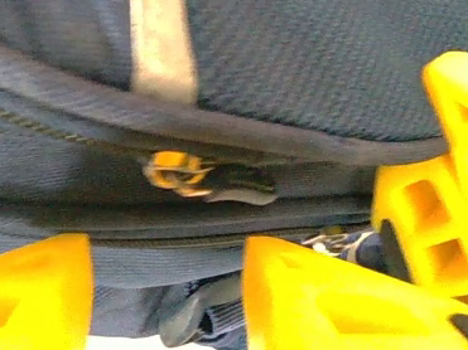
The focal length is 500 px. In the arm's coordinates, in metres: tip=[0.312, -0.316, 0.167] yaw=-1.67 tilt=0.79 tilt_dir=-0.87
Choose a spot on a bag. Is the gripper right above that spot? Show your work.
Bag: at (145, 28)
Spot straight below the gripper: (150, 251)
Gap right in the image: about -0.016 m
Gap up in the image: about 0.041 m
Image right, in the arm's axes = (cos(yaw), sin(yaw)) = (cos(-1.67), sin(-1.67)) = (-0.099, -0.995)
Image up, in the arm's axes = (-sin(yaw), cos(yaw)) = (0.995, -0.099)
Move = gap right * image right + gap up * image up = -0.016 * (-0.099, -0.995) + 0.041 * (0.995, -0.099) = (0.042, 0.012) m
Goal = tip + move = (0.312, -0.316) + (0.042, 0.012) = (0.354, -0.304) m
Distance to move = sqrt(0.042^2 + 0.012^2) = 0.044 m
Lined up (within 0.02 m)? 0.044 >= 0.02, so no
